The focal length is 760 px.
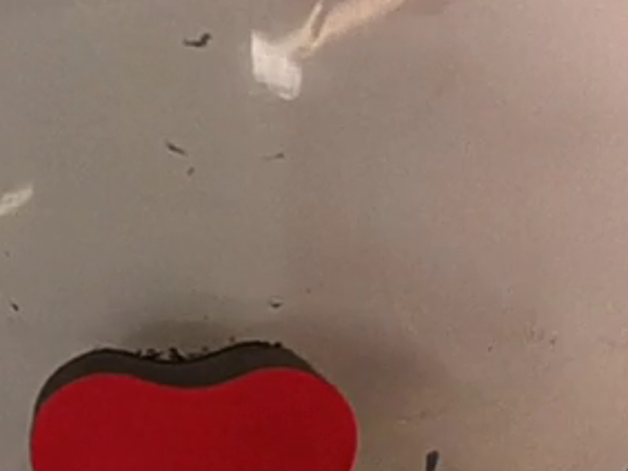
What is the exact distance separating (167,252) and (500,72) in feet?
0.196

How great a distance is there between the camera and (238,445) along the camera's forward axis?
84 millimetres

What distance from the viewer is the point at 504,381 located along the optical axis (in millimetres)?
138

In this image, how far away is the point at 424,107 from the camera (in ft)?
0.382

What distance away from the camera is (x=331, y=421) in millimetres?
87

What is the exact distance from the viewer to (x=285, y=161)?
0.379 ft

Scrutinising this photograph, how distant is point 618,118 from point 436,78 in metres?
0.035

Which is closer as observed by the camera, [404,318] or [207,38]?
[207,38]

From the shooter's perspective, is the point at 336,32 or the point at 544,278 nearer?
the point at 336,32

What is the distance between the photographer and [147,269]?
4.66 inches

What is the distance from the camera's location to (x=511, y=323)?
134 mm

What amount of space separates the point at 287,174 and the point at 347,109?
1.3 centimetres

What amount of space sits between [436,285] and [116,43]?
65mm

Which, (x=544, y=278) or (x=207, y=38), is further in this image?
(x=544, y=278)

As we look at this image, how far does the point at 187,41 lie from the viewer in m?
0.106

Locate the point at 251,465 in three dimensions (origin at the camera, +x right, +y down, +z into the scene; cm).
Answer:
(-0.7, 2.6, 8.4)

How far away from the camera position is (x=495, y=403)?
5.51 inches

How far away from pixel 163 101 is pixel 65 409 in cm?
5.0

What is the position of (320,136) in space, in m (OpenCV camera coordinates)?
(0.001, -0.015, 0.115)

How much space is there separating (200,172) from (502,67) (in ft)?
0.165

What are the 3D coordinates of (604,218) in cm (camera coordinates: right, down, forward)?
(5.2, -0.2, 13.0)
